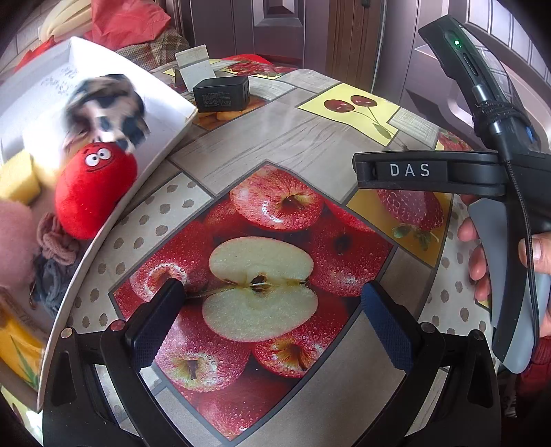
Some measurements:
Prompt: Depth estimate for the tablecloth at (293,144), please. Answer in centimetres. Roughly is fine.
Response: 18

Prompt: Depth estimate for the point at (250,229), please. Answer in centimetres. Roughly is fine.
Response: 13

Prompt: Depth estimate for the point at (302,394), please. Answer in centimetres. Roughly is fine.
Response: 8

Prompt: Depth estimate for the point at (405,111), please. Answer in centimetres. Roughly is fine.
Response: 22

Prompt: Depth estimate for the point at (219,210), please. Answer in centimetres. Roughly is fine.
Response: 14

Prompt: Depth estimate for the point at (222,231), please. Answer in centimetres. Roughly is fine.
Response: 13

